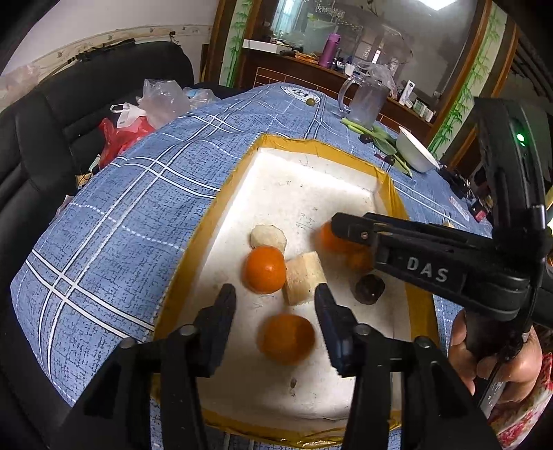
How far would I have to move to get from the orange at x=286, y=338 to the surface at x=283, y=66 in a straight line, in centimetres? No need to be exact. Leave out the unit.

128

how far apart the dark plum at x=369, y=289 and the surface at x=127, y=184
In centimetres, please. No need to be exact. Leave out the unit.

25

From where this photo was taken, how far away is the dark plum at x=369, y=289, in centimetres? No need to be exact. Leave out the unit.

17

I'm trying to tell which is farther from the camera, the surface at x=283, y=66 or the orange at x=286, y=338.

surface at x=283, y=66

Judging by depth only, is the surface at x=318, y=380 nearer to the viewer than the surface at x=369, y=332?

No.

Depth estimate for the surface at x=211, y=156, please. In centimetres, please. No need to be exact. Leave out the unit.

24

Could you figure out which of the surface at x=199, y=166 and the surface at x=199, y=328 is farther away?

surface at x=199, y=166

